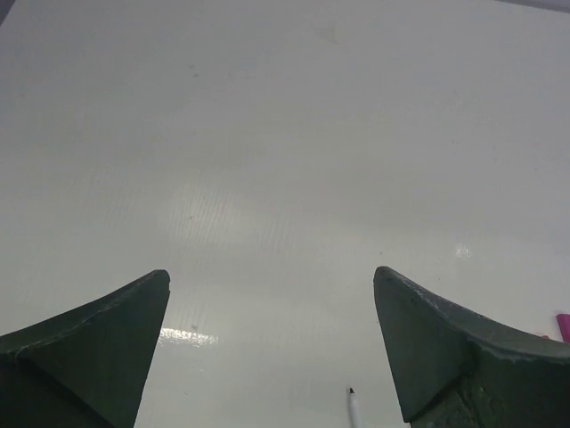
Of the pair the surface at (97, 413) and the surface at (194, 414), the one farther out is the surface at (194, 414).
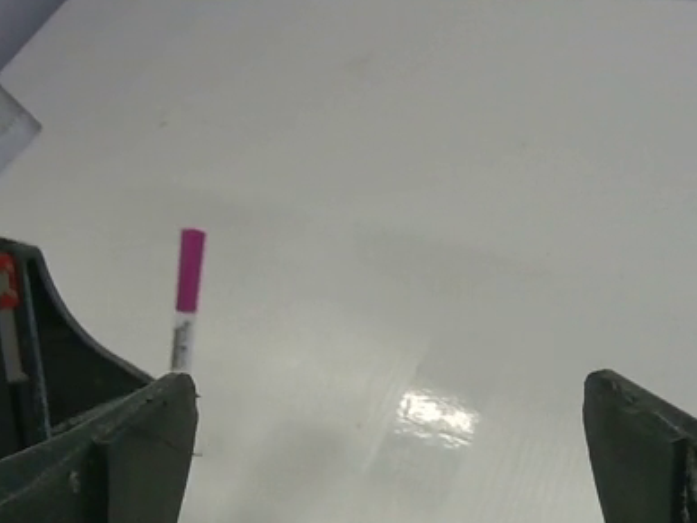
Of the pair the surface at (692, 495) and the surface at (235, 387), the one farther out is the surface at (235, 387).
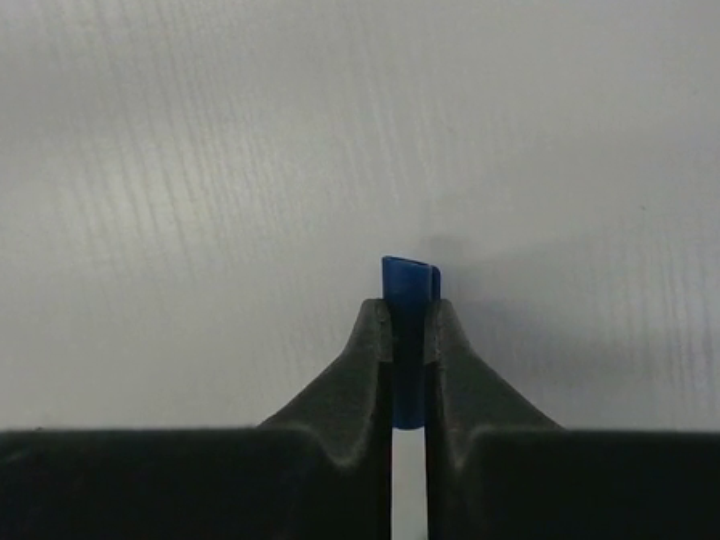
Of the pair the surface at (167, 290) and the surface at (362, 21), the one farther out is the surface at (167, 290).
